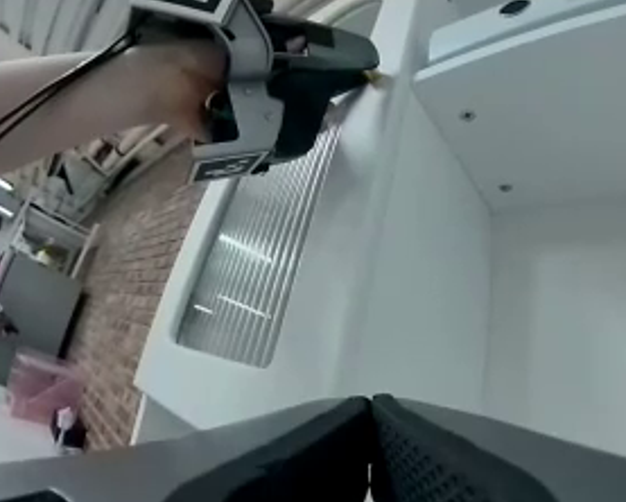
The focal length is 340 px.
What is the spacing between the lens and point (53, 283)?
2356 mm

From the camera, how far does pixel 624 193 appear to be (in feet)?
1.04

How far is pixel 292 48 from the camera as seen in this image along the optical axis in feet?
0.80

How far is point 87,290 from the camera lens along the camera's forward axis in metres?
2.61

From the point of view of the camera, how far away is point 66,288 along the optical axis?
242.8 cm

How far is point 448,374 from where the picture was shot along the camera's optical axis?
1.006ft

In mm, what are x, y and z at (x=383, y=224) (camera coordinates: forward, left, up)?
(243, -51, 19)

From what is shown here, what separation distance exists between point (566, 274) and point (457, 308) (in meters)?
0.16

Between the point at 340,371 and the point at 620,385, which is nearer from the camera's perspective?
the point at 340,371

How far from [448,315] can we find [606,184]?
0.26 meters

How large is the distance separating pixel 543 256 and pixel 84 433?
2.05 metres

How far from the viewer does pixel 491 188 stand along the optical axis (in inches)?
15.80

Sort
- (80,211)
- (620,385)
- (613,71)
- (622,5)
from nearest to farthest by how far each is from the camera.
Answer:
(622,5), (613,71), (620,385), (80,211)

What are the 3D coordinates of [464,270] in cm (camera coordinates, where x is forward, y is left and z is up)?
(35.5, -16.7, -2.3)

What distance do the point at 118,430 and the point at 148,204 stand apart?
1532 mm

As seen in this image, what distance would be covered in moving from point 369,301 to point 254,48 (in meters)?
0.19

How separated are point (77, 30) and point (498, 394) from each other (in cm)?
330.6

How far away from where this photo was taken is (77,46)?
7.530 ft

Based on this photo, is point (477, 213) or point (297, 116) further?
point (477, 213)

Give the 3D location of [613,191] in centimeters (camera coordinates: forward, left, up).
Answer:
(32.2, -37.2, 6.9)

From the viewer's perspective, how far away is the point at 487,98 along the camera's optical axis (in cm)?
28.1

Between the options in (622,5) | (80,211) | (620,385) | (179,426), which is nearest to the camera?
(622,5)

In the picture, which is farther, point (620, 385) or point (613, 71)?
point (620, 385)
